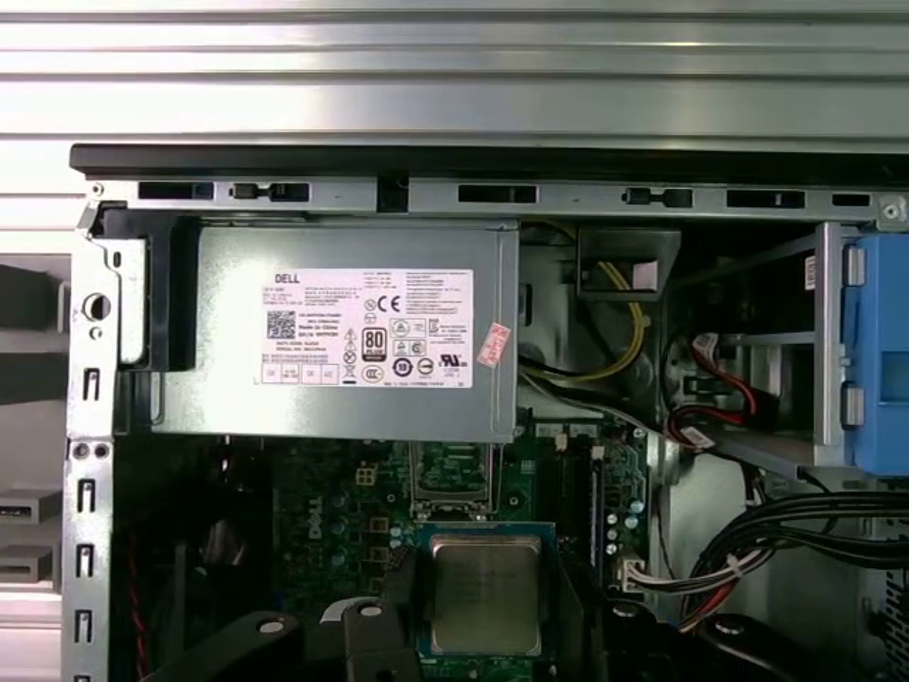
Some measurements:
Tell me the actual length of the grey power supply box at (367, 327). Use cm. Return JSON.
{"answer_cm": 11.5}
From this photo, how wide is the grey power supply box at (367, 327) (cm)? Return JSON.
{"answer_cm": 7.9}
